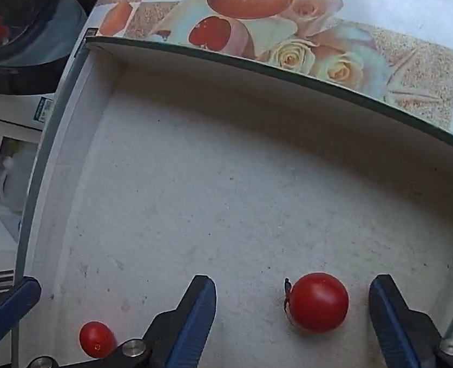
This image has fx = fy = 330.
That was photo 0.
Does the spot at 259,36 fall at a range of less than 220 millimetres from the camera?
Yep.
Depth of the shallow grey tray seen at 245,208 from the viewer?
That's 145 millimetres.
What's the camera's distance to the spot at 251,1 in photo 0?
I'd say 161 millimetres.
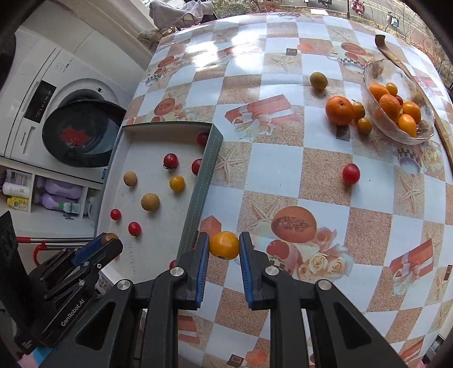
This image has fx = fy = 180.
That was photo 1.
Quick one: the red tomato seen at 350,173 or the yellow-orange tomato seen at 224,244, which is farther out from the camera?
The red tomato sits farther back.
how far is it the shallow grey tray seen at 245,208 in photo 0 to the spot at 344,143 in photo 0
It's about 51 millimetres.
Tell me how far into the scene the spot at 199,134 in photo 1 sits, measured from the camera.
That's 239 millimetres.
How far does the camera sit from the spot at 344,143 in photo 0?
It's 128 millimetres away.
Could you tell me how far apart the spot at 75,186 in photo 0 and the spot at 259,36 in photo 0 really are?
Estimated: 141 millimetres.
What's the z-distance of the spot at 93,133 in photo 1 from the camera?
The camera is 789 millimetres from the spot at 93,133 in photo 1.
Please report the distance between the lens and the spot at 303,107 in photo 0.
128 millimetres or so.
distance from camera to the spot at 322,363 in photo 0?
Roughly 123 millimetres from the viewpoint.
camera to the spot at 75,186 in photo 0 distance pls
Roughly 198 millimetres.
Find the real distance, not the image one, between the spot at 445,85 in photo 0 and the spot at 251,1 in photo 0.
109 millimetres
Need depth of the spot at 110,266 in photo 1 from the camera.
That's 277 millimetres.
